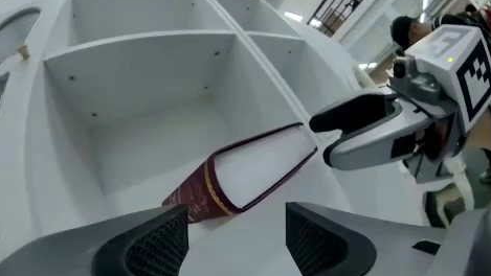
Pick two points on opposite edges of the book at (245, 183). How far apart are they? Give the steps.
Real span: about 4.9 cm
Endpoints: (222, 149), (259, 202)
Span in pixels = sqrt((259 - 222)^2 + (202 - 149)^2) = 65 px
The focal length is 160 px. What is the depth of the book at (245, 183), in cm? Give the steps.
Depth = focal length * real span / span in pixels = 160 * 4.9 / 65 = 12.1 cm
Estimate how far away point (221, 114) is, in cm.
50.3
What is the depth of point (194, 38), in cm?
29.7
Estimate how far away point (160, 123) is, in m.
0.419
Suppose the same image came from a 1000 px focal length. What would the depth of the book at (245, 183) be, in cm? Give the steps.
Depth = focal length * real span / span in pixels = 1000 * 4.9 / 65 = 75.4 cm
